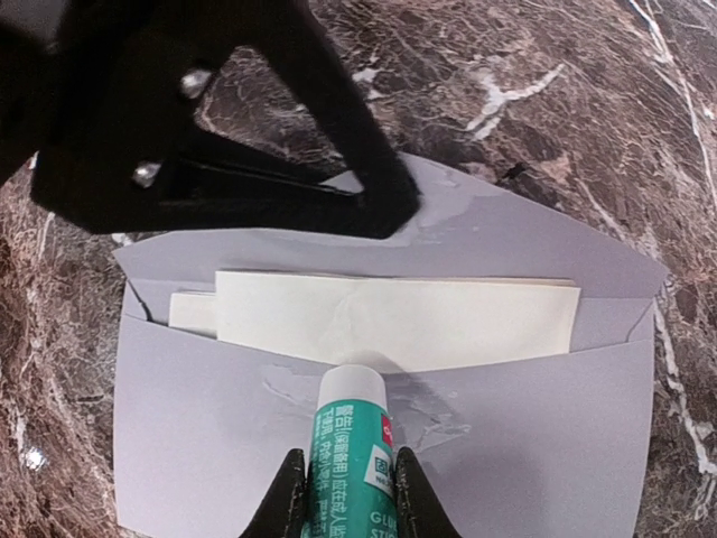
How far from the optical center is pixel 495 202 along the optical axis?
9.9 centimetres

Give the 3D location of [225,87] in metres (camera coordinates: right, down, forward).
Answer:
(-0.057, -0.085, 0.161)

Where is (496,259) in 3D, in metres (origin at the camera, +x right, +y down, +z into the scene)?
(0.047, -0.003, 0.115)

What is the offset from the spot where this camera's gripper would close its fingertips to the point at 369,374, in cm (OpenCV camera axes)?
(0.6, -2.1, 1.8)

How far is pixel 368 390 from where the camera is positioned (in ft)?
0.339

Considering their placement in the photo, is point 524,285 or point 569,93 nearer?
point 524,285

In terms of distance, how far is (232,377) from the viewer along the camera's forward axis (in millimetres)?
134

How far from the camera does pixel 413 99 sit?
5.89 inches

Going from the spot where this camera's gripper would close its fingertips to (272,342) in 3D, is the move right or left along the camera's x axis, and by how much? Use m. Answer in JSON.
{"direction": "left", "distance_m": 0.027}

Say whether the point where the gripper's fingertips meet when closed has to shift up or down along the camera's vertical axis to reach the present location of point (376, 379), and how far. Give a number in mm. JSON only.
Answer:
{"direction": "up", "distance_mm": 19}

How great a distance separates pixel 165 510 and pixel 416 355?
12.0 cm

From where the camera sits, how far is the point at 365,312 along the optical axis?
0.419 ft

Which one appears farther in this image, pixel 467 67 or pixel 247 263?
pixel 467 67

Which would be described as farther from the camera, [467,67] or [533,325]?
[467,67]

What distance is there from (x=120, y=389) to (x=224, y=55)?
0.141 meters

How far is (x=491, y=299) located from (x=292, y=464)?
0.083 meters

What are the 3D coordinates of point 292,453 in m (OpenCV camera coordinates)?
(-0.013, 0.044, 0.085)

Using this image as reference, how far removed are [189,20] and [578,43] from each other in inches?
7.65

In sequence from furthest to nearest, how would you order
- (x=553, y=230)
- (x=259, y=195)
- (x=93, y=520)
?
(x=93, y=520) > (x=553, y=230) > (x=259, y=195)

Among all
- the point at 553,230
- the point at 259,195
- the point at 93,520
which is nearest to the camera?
the point at 259,195

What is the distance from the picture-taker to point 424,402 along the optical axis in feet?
0.412

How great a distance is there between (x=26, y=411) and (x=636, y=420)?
0.281 meters

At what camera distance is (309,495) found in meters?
0.073

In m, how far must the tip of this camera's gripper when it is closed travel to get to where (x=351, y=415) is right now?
0.015

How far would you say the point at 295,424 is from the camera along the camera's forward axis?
5.03 inches

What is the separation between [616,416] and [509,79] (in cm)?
15.0

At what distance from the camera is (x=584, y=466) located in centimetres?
11.4
